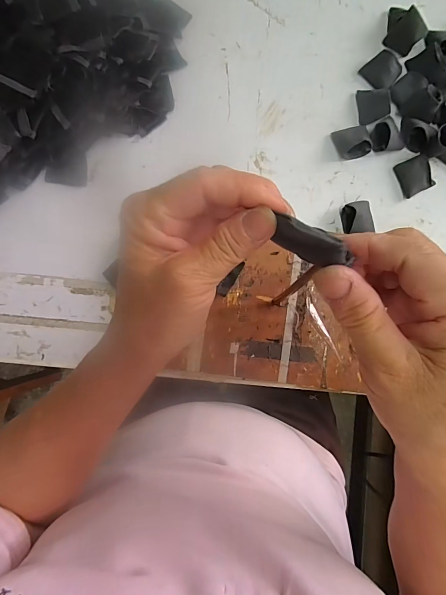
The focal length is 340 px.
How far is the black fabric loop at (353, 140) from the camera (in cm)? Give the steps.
Edges: (334, 147), (370, 138)
Real span ≈ 4.4 cm
Span in pixels = sqrt((370 - 334)^2 + (147 - 138)^2) = 37 px
Depth = focal length * real span / span in pixels = 340 * 4.4 / 37 = 40.4 cm
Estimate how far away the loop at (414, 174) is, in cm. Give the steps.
Edges: (408, 159), (421, 192)
Real span ≈ 4.2 cm
Span in pixels = sqrt((421 - 408)^2 + (192 - 159)^2) = 35 px
Depth = focal length * real span / span in pixels = 340 * 4.2 / 35 = 40.8 cm
